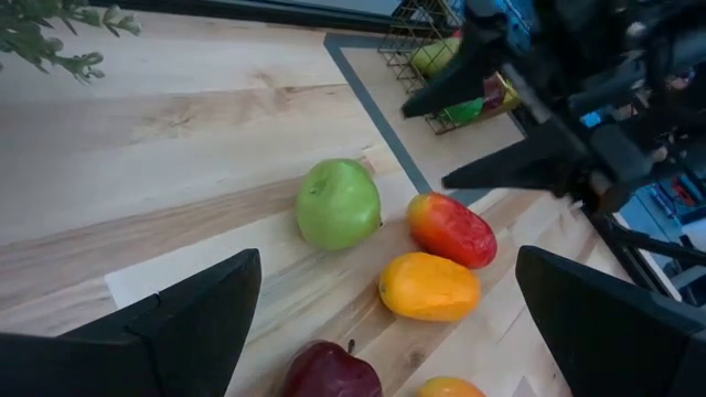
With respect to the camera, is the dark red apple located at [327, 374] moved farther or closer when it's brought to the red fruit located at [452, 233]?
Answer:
Farther.
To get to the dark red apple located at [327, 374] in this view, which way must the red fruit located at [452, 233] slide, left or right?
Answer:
Left.
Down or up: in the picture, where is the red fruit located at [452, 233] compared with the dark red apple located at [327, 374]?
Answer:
Up.
